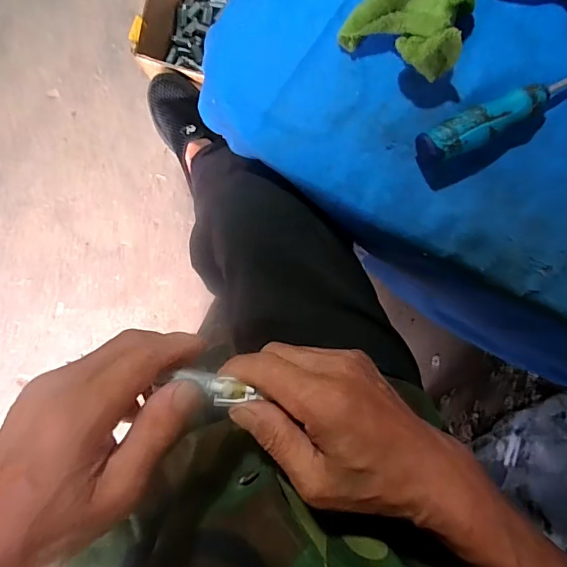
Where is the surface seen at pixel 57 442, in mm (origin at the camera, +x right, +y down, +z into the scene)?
(-108, 75, 234)

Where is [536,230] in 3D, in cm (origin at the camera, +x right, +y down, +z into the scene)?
(19.5, -4.1, 33.0)

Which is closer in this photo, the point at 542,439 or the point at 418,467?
the point at 418,467

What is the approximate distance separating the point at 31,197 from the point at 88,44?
356 mm

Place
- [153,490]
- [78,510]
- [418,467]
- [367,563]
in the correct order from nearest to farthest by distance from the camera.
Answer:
[78,510], [418,467], [367,563], [153,490]

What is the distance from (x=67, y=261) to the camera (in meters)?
0.971

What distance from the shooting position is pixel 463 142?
30.3 centimetres

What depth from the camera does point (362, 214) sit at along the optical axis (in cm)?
33.5

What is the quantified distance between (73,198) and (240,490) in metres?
0.826

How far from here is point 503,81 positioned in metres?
0.331

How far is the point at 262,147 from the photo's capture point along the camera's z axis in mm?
336

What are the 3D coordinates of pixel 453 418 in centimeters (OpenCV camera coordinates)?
(35.7, 27.4, 95.1)

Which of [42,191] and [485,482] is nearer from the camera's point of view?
[485,482]

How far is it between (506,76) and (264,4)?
20.0cm

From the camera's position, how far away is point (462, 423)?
3.106ft

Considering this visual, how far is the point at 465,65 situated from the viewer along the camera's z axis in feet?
1.082

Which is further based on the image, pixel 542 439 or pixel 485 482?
pixel 542 439

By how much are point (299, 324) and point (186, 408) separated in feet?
0.422

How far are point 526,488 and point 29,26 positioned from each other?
1.449 metres

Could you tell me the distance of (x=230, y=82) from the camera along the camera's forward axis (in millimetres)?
333

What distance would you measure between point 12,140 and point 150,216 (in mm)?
337

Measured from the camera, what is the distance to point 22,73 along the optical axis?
95.6cm

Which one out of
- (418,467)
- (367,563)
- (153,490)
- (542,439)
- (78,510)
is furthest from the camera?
(542,439)
